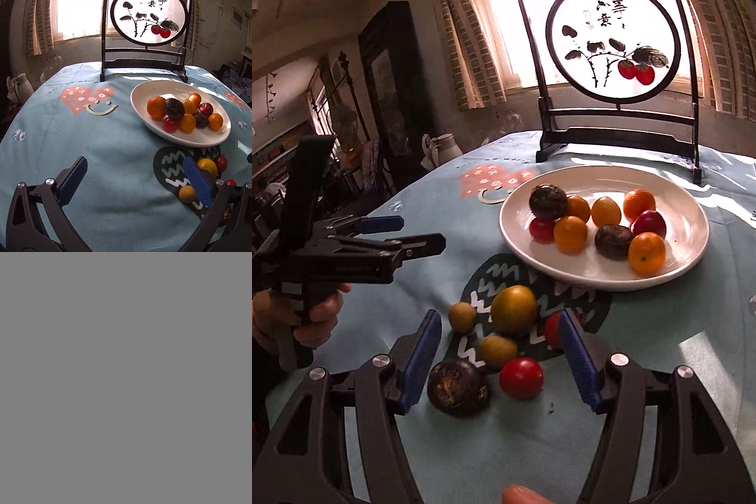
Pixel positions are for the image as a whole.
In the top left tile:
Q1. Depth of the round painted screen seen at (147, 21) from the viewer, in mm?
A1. Approximately 316 millimeters

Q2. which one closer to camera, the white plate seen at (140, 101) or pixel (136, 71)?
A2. The white plate seen at (140, 101)

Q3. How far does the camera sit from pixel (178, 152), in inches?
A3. Approximately 7.1 inches

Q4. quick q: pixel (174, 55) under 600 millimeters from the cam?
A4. Yes

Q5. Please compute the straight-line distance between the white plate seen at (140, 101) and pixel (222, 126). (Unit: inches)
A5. Approximately 8.1 inches

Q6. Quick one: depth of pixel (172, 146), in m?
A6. Approximately 0.189 meters

